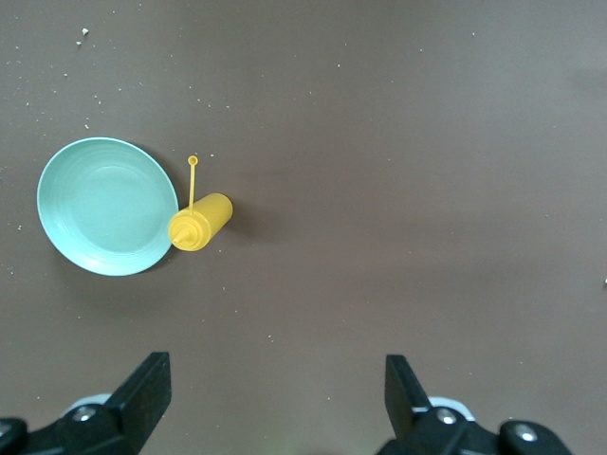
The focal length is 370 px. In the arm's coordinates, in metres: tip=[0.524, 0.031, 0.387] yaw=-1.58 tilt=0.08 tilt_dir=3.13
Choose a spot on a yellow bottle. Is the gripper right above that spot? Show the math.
Yellow bottle: at (194, 225)
Where the gripper would land: (296, 218)
Error right in the picture ≈ -0.106 m
Error up in the picture ≈ 0.019 m
Picture right, in the arm's axes = (cos(yaw), sin(yaw)) = (cos(-1.58), sin(-1.58)) = (-0.009, -1.000)
Picture up, in the arm's axes = (-sin(yaw), cos(yaw)) = (1.000, -0.009)
Move = error right · picture right + error up · picture up = -0.106 · (-0.009, -1.000) + 0.019 · (1.000, -0.009) = (0.020, 0.106) m
Target = tip + move = (0.524, 0.031) + (0.020, 0.106) = (0.544, 0.137) m
Length of the move = √(0.020² + 0.106²) = 0.108 m
Lined up (within 0.02 m)? 0.108 ≥ 0.02, so no
